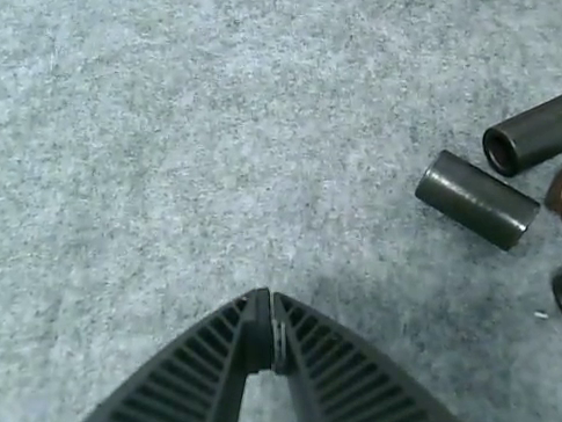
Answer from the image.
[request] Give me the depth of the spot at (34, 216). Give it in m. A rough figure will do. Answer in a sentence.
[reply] The spot at (34, 216) has a depth from the camera of 0.18 metres.
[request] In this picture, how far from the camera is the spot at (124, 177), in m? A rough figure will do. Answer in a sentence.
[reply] Measured from the camera, the spot at (124, 177) is 0.19 metres away.
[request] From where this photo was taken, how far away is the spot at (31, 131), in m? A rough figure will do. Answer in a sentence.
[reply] Along the camera's viewing axis, the spot at (31, 131) is 0.20 metres out.
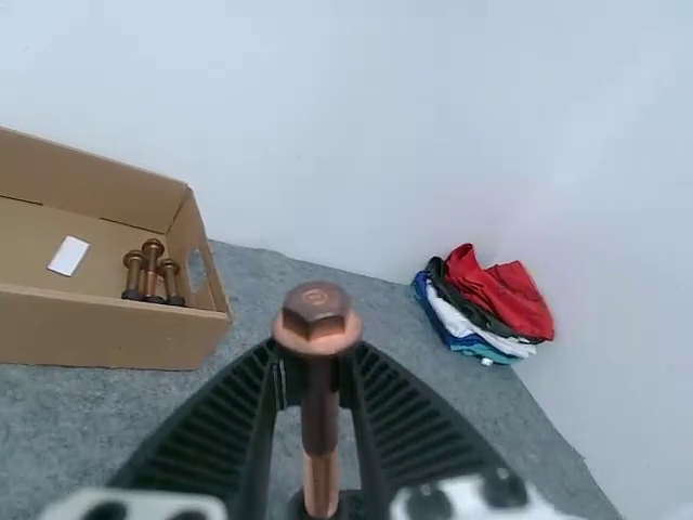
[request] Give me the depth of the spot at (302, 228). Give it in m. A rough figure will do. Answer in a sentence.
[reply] The spot at (302, 228) has a depth from the camera of 0.63 metres.
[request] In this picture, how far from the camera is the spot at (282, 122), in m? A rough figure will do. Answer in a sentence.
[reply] Measured from the camera, the spot at (282, 122) is 0.52 metres away.
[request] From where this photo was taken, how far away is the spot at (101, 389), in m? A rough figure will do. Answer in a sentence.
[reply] Along the camera's viewing axis, the spot at (101, 389) is 0.35 metres out.
